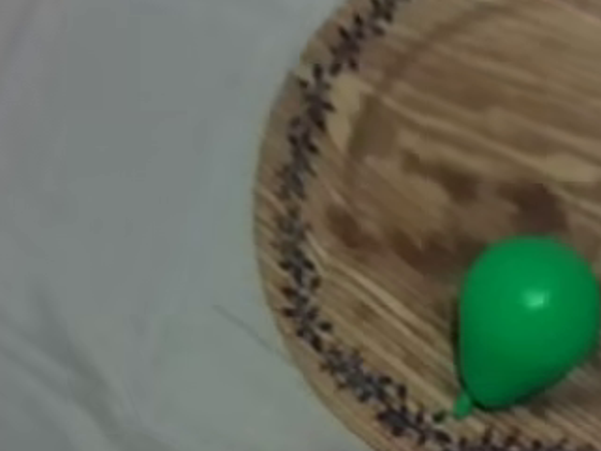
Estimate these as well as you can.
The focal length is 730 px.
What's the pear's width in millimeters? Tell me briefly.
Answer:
It's about 73 mm across.
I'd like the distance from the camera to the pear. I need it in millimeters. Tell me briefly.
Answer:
Estimated at 330 mm.
